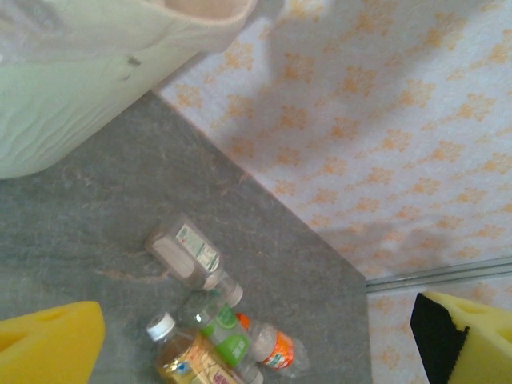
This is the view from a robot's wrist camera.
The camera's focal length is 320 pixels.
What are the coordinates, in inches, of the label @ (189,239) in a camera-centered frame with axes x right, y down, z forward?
(-3.3, 2.5, 16.8)
